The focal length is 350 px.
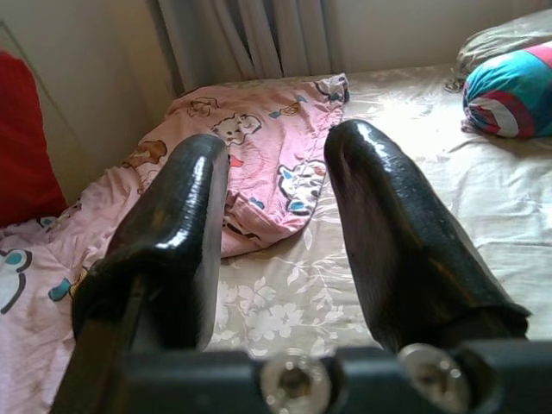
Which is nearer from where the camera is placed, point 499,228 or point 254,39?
point 499,228

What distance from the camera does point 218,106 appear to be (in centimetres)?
126.8

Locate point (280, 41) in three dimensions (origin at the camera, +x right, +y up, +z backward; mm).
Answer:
(28, 665, -1405)

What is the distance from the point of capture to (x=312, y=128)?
102.9 cm

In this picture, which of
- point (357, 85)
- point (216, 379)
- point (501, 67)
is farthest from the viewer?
point (357, 85)

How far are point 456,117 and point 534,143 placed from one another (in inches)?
8.45

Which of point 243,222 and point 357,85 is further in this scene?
point 357,85

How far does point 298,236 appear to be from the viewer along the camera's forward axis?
2.307ft

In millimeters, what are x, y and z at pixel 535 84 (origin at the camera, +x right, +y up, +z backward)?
(581, 268, -759)

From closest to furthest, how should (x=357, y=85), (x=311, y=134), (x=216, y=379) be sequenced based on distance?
1. (x=216, y=379)
2. (x=311, y=134)
3. (x=357, y=85)

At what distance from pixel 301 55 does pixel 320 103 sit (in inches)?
15.69

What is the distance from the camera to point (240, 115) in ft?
3.890

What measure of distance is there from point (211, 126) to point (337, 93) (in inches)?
16.98

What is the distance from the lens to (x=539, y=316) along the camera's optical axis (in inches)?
19.22

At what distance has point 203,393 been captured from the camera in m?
0.048

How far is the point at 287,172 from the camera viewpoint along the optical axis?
33.63 inches

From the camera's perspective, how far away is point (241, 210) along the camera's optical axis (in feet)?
2.282

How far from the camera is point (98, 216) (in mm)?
841

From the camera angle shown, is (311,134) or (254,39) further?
(254,39)

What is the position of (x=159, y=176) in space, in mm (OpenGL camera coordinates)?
(-25, 6, -75)

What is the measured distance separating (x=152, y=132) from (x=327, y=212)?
2.484 feet

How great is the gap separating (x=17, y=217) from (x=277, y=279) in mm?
710

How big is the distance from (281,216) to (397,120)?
53.6 cm
